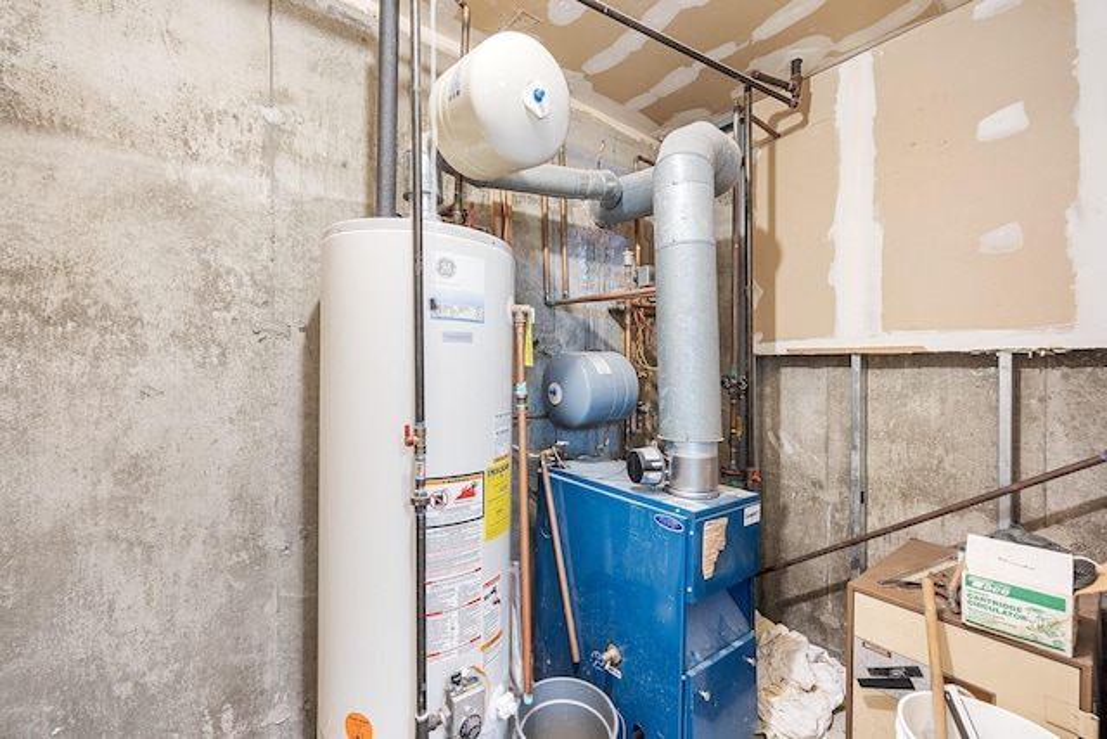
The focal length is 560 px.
> Does the galvanized duct elbow seen at column 691, row 300 measure less than 0.092 m from side to side? Return a boolean.
False
> What is the real-world size of the copper pipe seen at column 523, row 502 at its longest? Answer in a sentence.
The estimate for the length of the copper pipe seen at column 523, row 502 is 1.10 m.
> Among the warning label sticker on water heater seen at column 455, row 565 and the galvanized duct elbow seen at column 691, row 300, which one is larger lengthwise? Answer in a sentence.
Physically, out of the galvanized duct elbow seen at column 691, row 300 and the warning label sticker on water heater seen at column 455, row 565, the larger is the galvanized duct elbow.
> Is it the copper pipe seen at column 523, row 502 or the warning label sticker on water heater seen at column 455, row 565 that's closer to the camera? Answer in a sentence.
Comparing how far the copper pipe seen at column 523, row 502 and the warning label sticker on water heater seen at column 455, row 565 are from the camera, the nearer is the warning label sticker on water heater.
